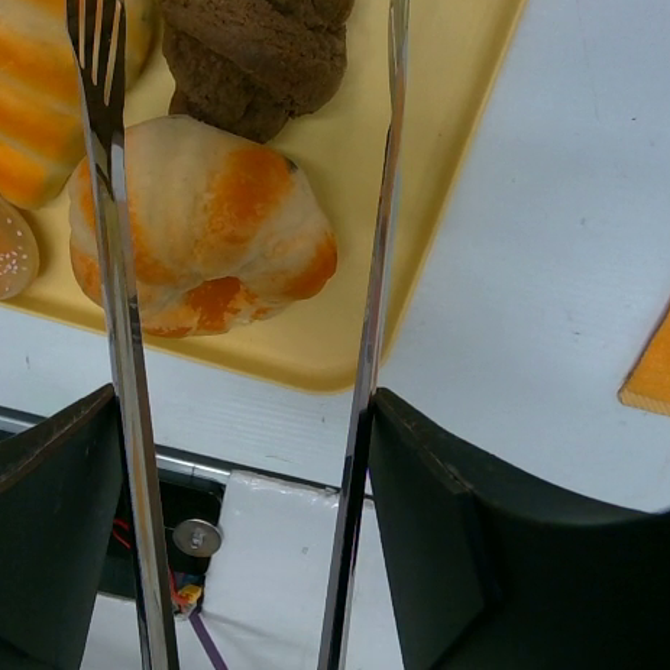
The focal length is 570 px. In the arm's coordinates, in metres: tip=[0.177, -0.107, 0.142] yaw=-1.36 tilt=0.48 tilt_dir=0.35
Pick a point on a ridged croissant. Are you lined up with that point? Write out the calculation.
Ridged croissant: pixel (6, 18)
Where the gripper would land: (271, 289)
Gap right in the picture ≈ -0.093 m
Gap up in the picture ≈ 0.098 m
Picture right, in the arm's axes = (cos(yaw), sin(yaw)) = (cos(-1.36), sin(-1.36)) = (0.209, -0.978)
Picture up, in the arm's axes = (-sin(yaw), cos(yaw)) = (0.978, 0.209)
Move = gap right × picture right + gap up × picture up = -0.093 × (0.209, -0.978) + 0.098 × (0.978, 0.209) = (0.076, 0.111) m
Target = tip + move = (0.177, -0.107) + (0.076, 0.111) = (0.253, 0.004) m
Distance to move = √(0.076² + 0.111²) = 0.135 m
Lined up (within 0.02 m)? 0.135 ≥ 0.02, so no
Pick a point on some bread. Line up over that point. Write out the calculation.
Bread: pixel (235, 242)
Where the gripper would land: (271, 289)
Gap right in the picture ≈ -0.012 m
Gap up in the picture ≈ 0.024 m
Picture right, in the arm's axes = (cos(yaw), sin(yaw)) = (cos(-1.36), sin(-1.36)) = (0.209, -0.978)
Picture up, in the arm's axes = (-sin(yaw), cos(yaw)) = (0.978, 0.209)
Move = gap right × picture right + gap up × picture up = -0.012 × (0.209, -0.978) + 0.024 × (0.978, 0.209) = (0.021, 0.017) m
Target = tip + move = (0.177, -0.107) + (0.021, 0.017) = (0.198, -0.090) m
Distance to move = √(0.021² + 0.017²) = 0.027 m
Already lined up (within 0.02 m)? 0.027 ≥ 0.02, so no
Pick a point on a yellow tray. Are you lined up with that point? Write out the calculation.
Yellow tray: pixel (463, 15)
Where the gripper would land: (271, 289)
Gap right in the picture ≈ 0.072 m
Gap up in the picture ≈ 0.102 m
Picture right, in the arm's axes = (cos(yaw), sin(yaw)) = (cos(-1.36), sin(-1.36)) = (0.209, -0.978)
Picture up, in the arm's axes = (-sin(yaw), cos(yaw)) = (0.978, 0.209)
Move = gap right × picture right + gap up × picture up = 0.072 × (0.209, -0.978) + 0.102 × (0.978, 0.209) = (0.115, -0.049) m
Target = tip + move = (0.177, -0.107) + (0.115, -0.049) = (0.292, -0.156) m
Distance to move = √(0.115² + (-0.049)²) = 0.125 m
Lined up (within 0.02 m)? 0.125 ≥ 0.02, so no
